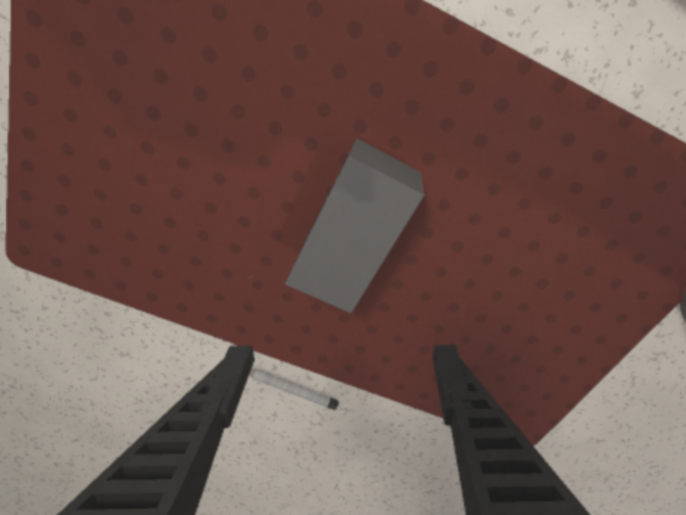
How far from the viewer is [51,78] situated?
9.26 inches

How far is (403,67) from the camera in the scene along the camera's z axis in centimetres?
20.3

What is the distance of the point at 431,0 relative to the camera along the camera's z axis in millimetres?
188

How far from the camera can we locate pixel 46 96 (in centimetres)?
24.1

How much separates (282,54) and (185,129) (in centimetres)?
7.6

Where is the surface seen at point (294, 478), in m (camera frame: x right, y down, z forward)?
(-0.045, 0.218, 0.413)

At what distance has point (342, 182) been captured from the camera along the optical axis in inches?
7.98

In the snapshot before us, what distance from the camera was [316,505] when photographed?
1.420ft

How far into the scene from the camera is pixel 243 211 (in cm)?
26.3

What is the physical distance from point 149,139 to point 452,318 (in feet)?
0.769

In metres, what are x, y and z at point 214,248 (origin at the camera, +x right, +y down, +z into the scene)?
(-0.088, -0.007, 0.281)

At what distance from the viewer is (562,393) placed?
0.309 m

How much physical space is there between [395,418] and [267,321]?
0.147 meters
